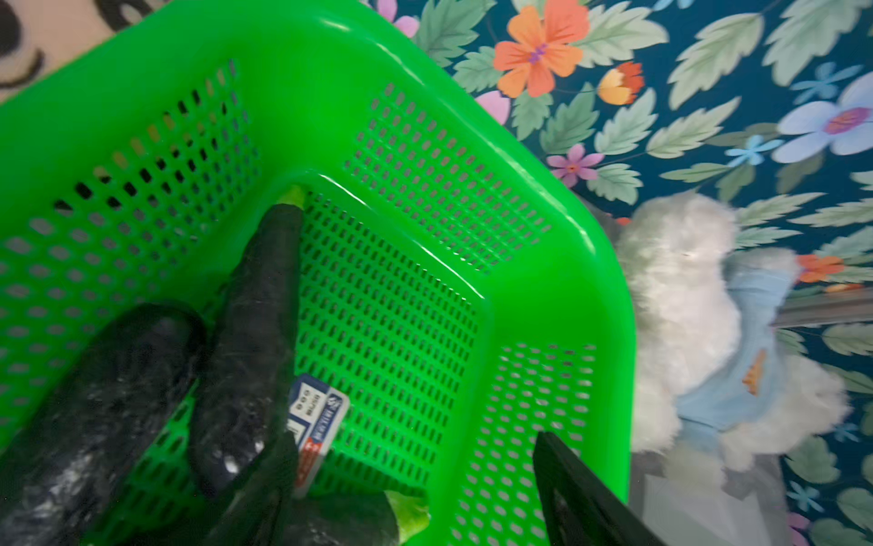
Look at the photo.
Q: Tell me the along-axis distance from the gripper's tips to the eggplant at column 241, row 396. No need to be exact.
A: I'd say 3 cm.
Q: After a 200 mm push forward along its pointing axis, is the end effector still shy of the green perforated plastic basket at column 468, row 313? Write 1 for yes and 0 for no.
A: 0
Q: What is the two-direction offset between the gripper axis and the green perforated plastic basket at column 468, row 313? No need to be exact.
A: Move 4 cm to the right and 5 cm down.
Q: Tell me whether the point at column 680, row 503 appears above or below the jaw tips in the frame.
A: In the frame, the point at column 680, row 503 is below the jaw tips.
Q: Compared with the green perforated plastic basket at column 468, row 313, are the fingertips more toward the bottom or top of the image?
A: The fingertips are nearer the bottom of the image than the green perforated plastic basket at column 468, row 313.
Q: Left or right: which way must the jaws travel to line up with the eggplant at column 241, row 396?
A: left
